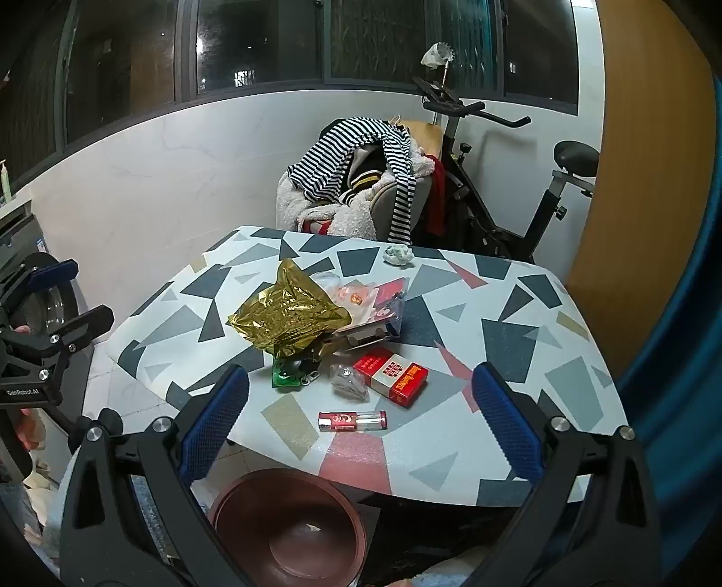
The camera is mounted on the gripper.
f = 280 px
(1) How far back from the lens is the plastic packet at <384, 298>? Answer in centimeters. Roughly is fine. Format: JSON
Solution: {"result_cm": 41}
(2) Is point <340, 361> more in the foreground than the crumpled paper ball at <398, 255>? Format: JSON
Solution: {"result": true}
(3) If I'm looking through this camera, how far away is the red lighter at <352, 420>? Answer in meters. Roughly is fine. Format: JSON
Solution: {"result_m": 0.31}
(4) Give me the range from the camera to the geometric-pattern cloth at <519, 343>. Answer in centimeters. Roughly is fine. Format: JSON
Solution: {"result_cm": 41}
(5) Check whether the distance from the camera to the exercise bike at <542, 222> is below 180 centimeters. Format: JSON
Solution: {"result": true}
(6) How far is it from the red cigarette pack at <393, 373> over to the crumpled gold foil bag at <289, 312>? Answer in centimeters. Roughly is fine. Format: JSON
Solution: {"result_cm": 16}
